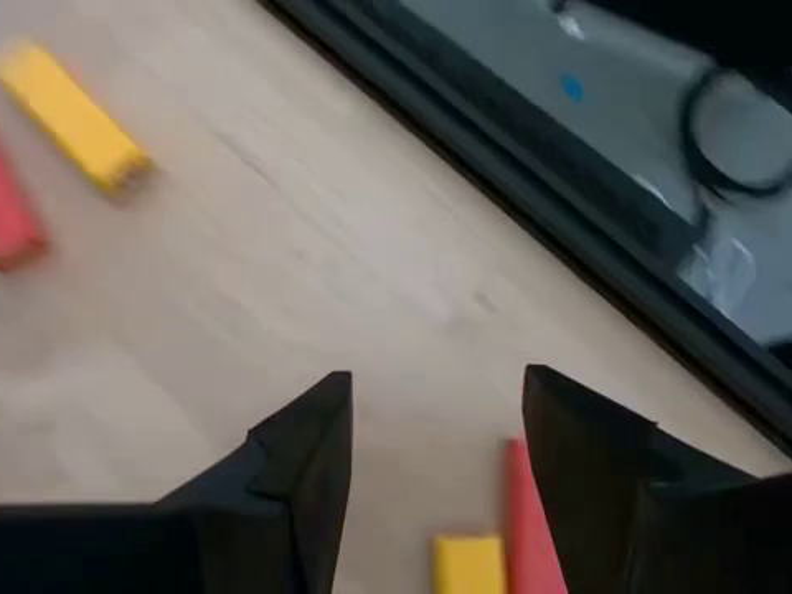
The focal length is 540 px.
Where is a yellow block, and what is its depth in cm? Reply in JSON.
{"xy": [33, 76], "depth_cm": 22.0}
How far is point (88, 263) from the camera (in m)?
0.221
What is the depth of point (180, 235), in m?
0.226
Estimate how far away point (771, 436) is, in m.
0.218
